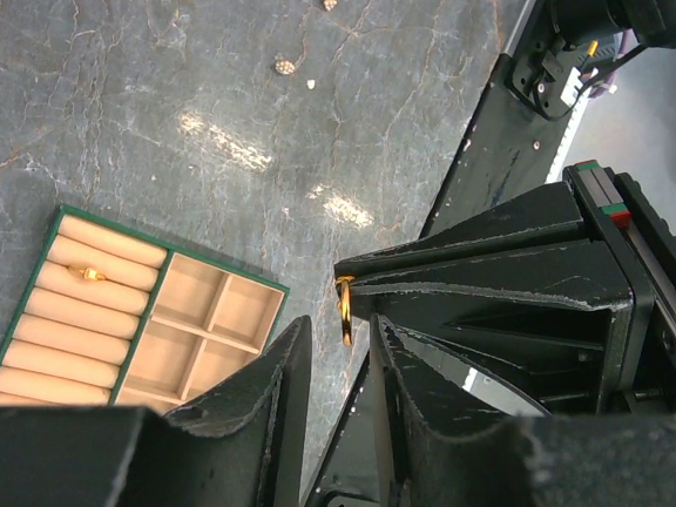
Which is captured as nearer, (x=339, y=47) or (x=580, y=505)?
(x=580, y=505)

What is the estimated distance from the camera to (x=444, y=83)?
16.21 inches

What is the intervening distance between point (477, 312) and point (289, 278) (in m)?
0.230

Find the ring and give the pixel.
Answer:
(344,311)

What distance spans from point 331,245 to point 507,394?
0.897 ft

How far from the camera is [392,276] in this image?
5.67 inches

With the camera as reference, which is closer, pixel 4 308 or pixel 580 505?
pixel 580 505

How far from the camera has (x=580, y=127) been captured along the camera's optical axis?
0.502 meters

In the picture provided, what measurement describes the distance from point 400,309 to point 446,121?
0.311 metres

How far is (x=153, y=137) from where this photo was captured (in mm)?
306

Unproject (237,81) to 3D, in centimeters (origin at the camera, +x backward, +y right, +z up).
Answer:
(-32.7, -7.1, 12.1)

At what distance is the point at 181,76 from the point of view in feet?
1.017

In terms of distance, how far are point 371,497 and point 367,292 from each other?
35.0cm

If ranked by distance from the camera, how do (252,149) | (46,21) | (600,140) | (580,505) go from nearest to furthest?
1. (580,505)
2. (46,21)
3. (252,149)
4. (600,140)

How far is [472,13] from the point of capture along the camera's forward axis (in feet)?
1.370

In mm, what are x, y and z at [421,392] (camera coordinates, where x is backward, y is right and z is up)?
(-82, 15, -25)

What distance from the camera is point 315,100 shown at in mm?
356

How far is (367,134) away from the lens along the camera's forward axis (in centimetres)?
38.1
